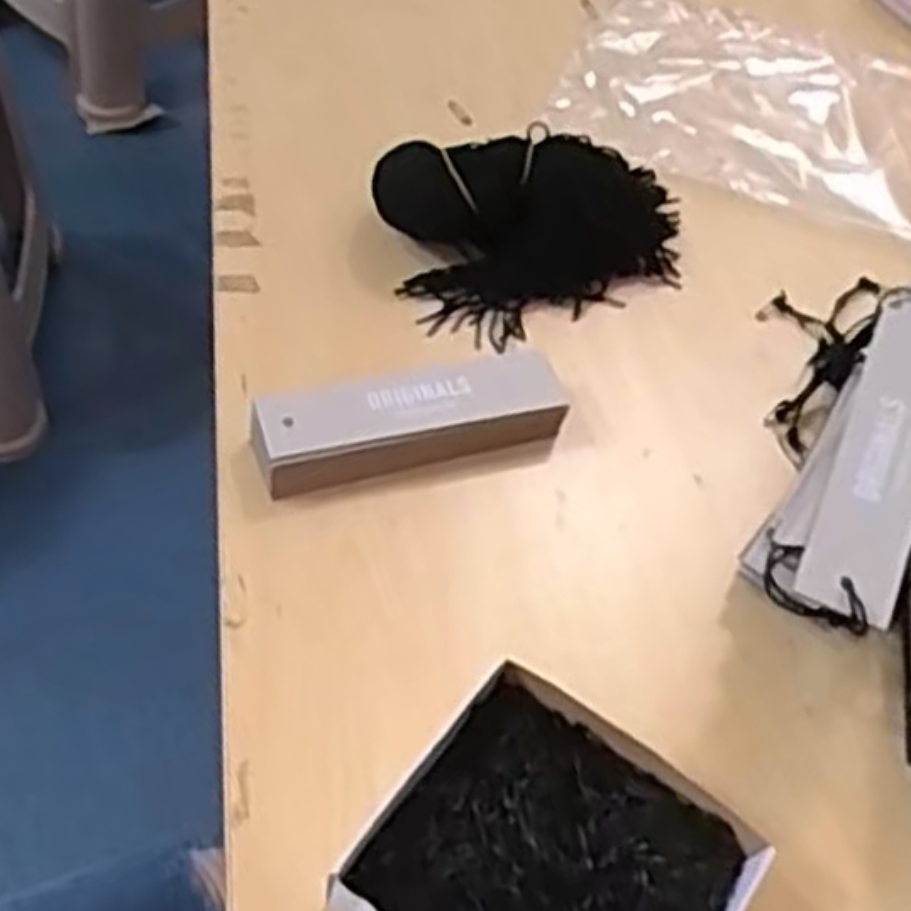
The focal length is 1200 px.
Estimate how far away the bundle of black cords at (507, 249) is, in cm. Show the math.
Opposite edges: (379, 217), (678, 217)
Physical size: about 14.0 cm
Size in pixels = 678 - 379 = 299 px
Depth = focal length * physical size / size in pixels = 1200 * 14.0 / 299 = 56.2 cm
